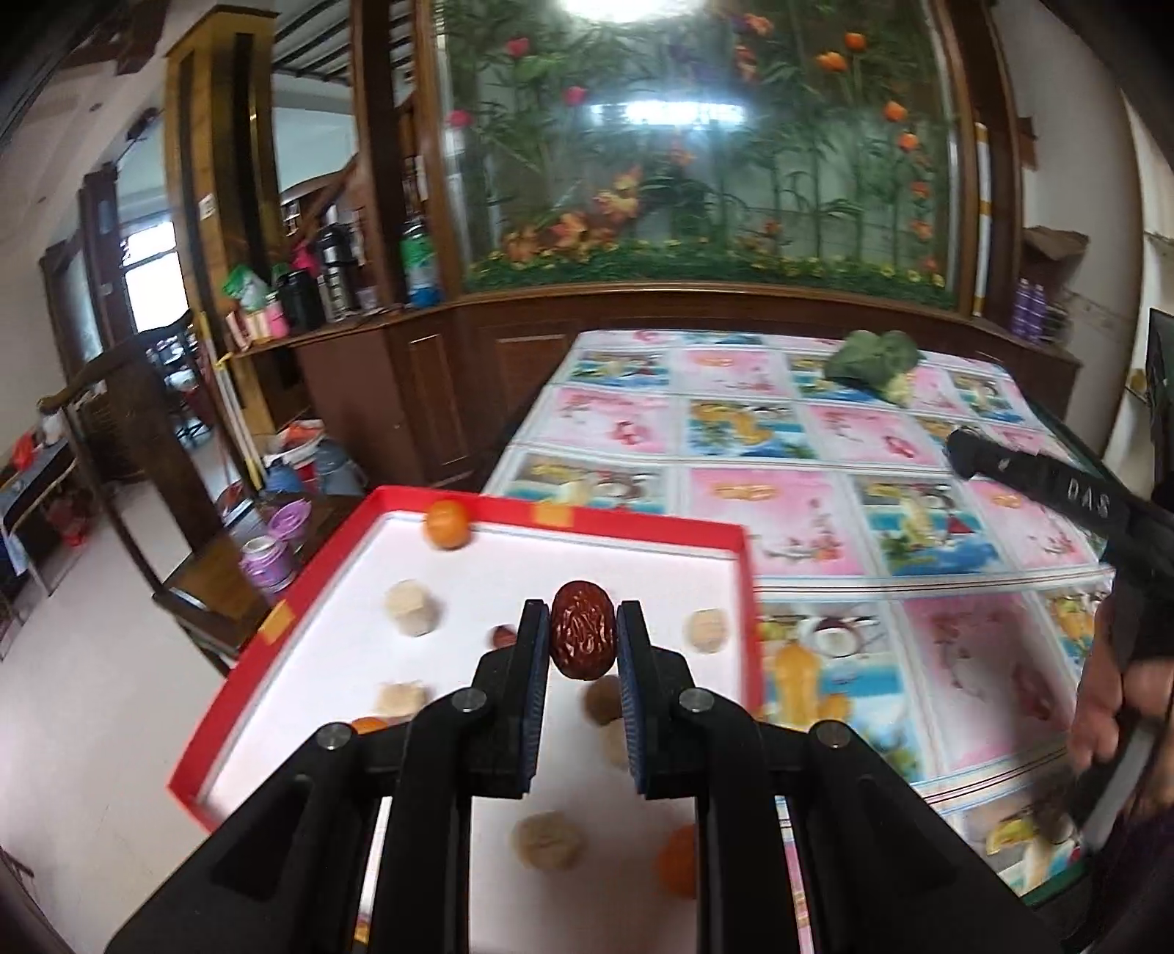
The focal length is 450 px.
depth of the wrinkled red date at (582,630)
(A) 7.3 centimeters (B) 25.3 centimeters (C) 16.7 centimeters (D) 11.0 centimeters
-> (D)
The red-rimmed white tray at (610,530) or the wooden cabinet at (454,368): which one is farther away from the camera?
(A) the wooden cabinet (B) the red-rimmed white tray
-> (A)
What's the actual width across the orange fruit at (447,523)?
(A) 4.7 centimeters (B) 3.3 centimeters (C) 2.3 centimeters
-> (B)
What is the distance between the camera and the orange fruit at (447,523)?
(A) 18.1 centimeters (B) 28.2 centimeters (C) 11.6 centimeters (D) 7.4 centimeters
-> (B)
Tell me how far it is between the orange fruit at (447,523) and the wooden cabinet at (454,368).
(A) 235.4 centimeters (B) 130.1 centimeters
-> (B)
